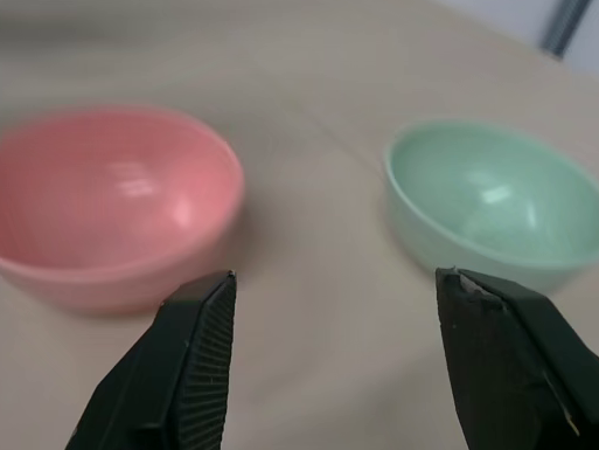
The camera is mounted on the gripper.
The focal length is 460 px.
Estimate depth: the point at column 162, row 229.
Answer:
26.0 centimeters
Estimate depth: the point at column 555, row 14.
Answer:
74.7 centimeters
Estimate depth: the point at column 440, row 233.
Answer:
21.7 centimeters
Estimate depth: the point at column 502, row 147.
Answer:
30.3 centimeters
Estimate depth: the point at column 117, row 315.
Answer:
21.6 centimeters
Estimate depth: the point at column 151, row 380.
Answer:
6.1 centimeters
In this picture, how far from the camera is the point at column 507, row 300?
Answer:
7.4 centimeters
